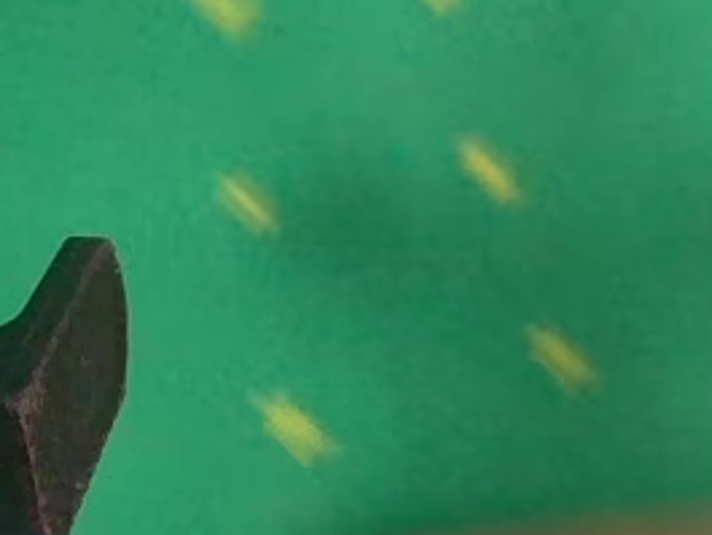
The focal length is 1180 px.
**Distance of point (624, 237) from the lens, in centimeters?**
Around 39.2 centimeters

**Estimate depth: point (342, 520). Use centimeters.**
Around 40.9 centimeters

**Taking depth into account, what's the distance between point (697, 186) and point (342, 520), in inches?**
Around 6.5 inches

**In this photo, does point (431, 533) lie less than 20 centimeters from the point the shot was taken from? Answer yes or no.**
No

